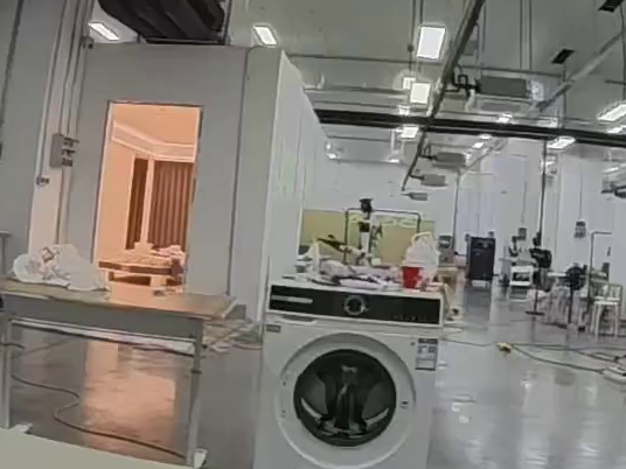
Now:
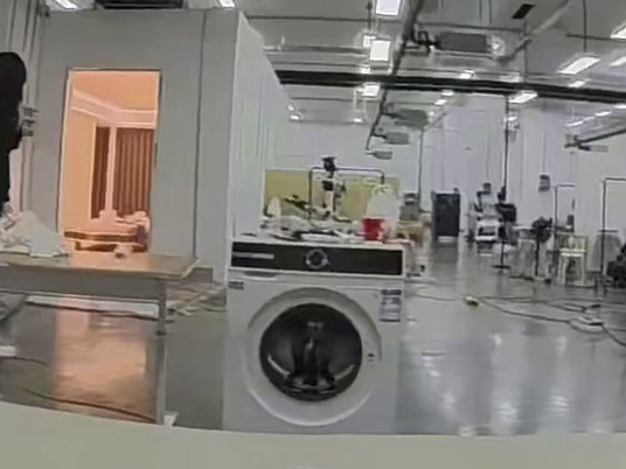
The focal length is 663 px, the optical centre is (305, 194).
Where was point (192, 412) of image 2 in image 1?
[222, 450]
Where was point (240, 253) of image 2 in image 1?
[278, 297]
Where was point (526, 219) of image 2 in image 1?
[560, 266]
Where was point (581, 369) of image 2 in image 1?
[611, 419]
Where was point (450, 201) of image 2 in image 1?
[485, 245]
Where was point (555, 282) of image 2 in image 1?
[588, 330]
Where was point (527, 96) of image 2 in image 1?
[565, 141]
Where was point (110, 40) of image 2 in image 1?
[152, 74]
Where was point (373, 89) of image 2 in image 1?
[411, 131]
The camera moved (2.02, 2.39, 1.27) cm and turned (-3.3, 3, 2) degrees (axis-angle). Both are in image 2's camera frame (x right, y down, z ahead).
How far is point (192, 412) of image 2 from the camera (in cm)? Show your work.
Match in image 1: (222, 450)
Lens distortion: too large to triangulate
Estimated depth ~ 296.2 cm
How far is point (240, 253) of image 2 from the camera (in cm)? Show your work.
Match in image 1: (278, 297)
Lens distortion: small
Without the rotation = (278, 297) rotated by (3.3, -3, -2) degrees = (246, 260)
Disparity in y = 260 - 253 = 7 px, too small to triangulate
Estimated depth ~ 223.3 cm
